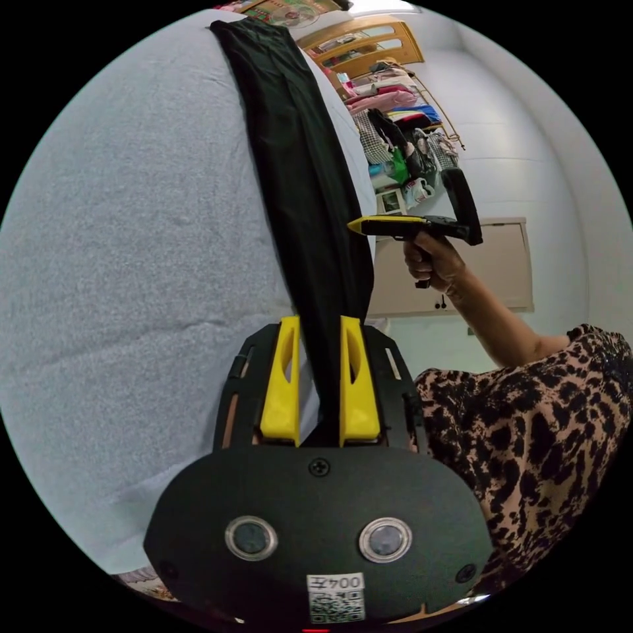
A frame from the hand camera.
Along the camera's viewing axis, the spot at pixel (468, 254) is 158.4 centimeters out.
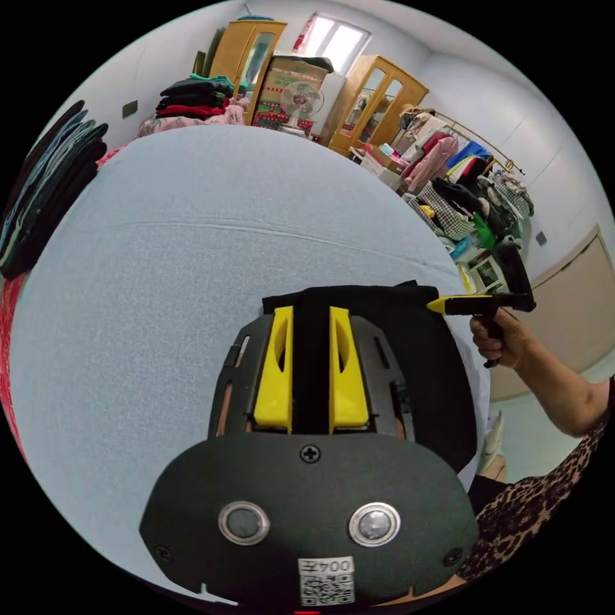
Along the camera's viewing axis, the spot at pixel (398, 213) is 42.4 centimeters out.
